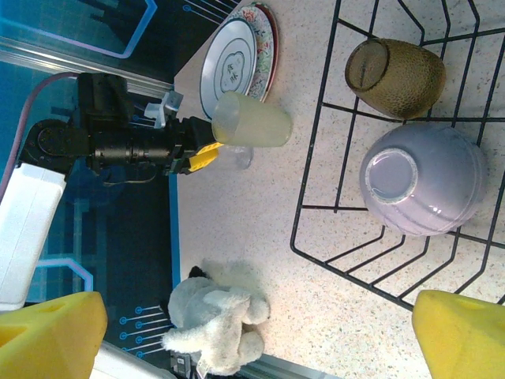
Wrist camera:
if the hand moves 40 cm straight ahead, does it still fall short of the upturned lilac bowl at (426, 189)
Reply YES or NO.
NO
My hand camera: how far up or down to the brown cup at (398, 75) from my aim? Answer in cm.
up by 4.5 cm
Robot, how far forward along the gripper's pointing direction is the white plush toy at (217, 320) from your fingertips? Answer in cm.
about 27.1 cm
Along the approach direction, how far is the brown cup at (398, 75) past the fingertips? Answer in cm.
about 22.6 cm
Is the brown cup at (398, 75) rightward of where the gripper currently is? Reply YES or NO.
YES
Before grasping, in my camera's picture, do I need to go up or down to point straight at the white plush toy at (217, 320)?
down
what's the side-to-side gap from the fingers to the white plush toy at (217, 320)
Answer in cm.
left by 5.9 cm
